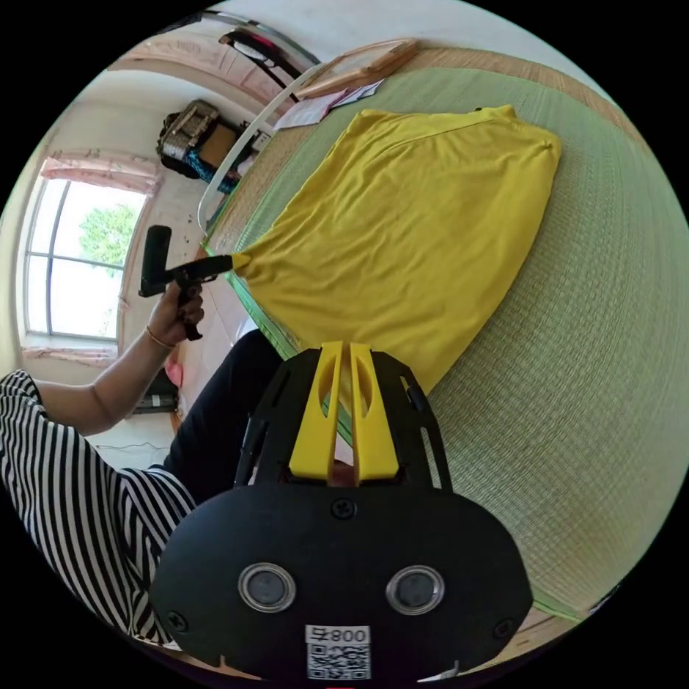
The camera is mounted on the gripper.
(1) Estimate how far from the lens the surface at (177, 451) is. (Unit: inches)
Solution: 12.7 inches.
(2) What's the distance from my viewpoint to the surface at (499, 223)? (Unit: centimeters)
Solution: 15.7 centimeters.
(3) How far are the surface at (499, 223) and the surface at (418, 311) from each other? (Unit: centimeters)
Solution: 13.4 centimeters.
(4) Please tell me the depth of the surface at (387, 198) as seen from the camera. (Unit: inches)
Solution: 9.0 inches.
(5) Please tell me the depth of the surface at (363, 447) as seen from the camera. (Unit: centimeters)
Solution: 6.6 centimeters.
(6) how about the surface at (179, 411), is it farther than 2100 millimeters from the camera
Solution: Yes.
